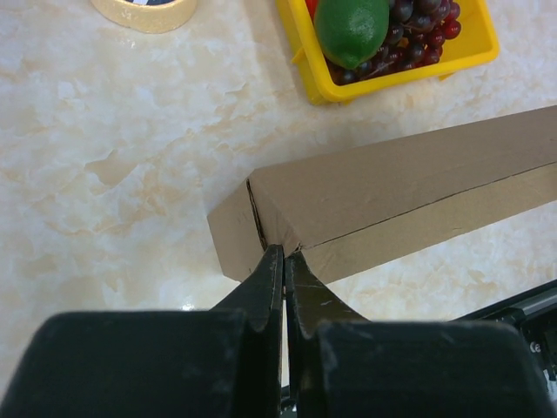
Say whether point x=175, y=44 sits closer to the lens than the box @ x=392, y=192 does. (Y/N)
N
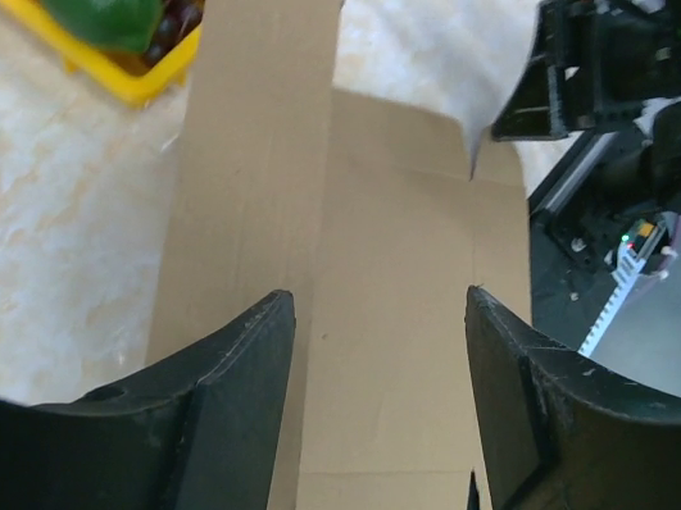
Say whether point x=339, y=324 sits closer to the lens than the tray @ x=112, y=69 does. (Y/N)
N
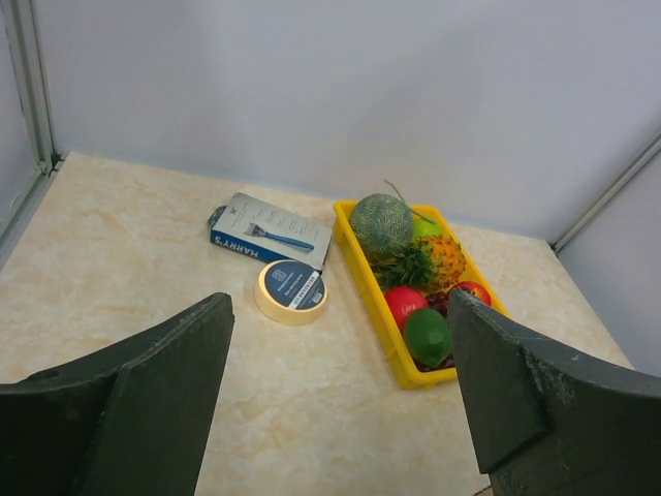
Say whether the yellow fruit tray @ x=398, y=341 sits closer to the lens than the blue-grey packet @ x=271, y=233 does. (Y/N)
Y
